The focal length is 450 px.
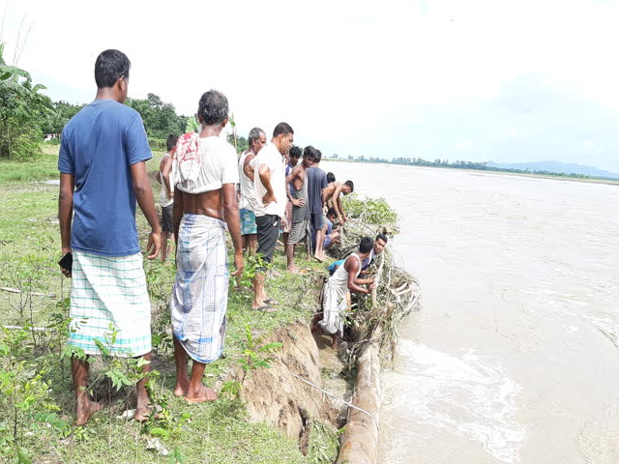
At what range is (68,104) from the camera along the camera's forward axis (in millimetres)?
49118

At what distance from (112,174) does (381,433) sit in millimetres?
3861

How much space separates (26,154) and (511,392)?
2056cm

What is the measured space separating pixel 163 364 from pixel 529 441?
4.12m

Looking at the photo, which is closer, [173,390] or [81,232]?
[81,232]

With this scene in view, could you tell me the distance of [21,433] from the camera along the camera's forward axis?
238cm

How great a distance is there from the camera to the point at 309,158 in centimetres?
737

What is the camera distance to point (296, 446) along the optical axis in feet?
10.4

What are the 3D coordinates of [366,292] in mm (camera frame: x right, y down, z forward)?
(743, 793, 5923)

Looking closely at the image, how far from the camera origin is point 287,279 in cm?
613

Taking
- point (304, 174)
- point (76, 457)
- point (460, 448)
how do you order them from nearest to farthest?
point (76, 457) → point (460, 448) → point (304, 174)

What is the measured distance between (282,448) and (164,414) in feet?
2.69

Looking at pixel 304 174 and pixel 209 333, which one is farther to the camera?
pixel 304 174

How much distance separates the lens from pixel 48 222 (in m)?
7.82

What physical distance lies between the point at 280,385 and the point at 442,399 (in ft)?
8.95

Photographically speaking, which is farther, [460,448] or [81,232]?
[460,448]

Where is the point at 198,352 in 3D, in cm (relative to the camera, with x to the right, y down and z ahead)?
(-70, 76, 284)

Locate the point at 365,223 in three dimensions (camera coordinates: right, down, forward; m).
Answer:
(1.19, -0.18, 9.69)

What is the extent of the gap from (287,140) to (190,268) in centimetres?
267

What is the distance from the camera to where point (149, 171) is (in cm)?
1908

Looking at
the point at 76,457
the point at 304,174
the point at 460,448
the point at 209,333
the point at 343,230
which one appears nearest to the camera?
the point at 76,457

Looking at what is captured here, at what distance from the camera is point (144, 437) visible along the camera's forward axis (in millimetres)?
2592

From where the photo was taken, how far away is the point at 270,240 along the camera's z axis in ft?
16.5
